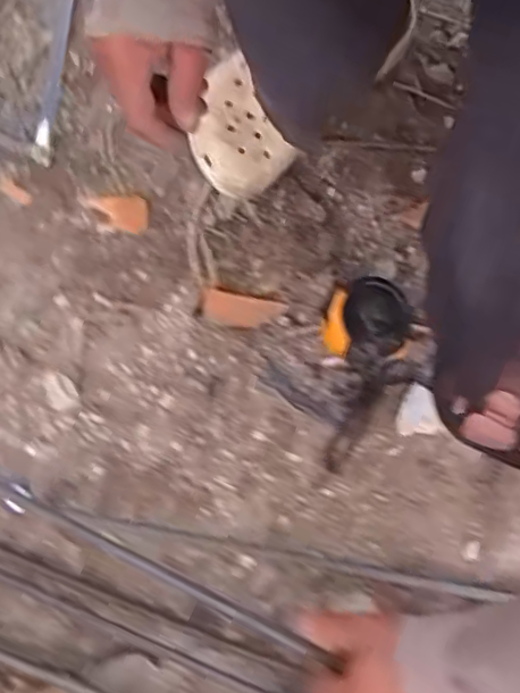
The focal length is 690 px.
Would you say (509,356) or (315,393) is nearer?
(509,356)

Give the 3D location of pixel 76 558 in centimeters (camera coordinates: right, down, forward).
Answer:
(-14.4, 16.6, 55.7)

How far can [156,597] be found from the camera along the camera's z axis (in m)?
0.57

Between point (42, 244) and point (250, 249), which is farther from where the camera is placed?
point (250, 249)

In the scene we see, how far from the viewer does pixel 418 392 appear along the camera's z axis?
63.0 cm

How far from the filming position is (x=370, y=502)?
618 mm

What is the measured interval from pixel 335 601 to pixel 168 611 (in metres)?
0.14

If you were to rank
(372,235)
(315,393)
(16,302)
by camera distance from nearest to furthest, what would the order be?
(16,302) < (315,393) < (372,235)

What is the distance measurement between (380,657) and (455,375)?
0.19 m

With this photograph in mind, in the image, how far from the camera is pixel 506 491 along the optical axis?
2.095 feet

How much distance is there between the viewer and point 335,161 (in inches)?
26.45

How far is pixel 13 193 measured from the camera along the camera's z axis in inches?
22.54

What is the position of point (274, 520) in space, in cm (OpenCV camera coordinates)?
(1.2, 14.8, 60.1)

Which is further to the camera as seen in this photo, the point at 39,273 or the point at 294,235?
the point at 294,235

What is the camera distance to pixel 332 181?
675 millimetres

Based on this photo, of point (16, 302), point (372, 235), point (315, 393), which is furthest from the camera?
point (372, 235)

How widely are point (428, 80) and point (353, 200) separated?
0.16m

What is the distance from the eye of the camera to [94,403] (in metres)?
0.58

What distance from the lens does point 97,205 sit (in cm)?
56.9

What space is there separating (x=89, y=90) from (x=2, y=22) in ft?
0.32

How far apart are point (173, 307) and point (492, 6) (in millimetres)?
340

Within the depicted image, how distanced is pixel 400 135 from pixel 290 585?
0.44 meters

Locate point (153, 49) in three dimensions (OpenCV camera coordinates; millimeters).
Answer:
(-68, -190, 424)
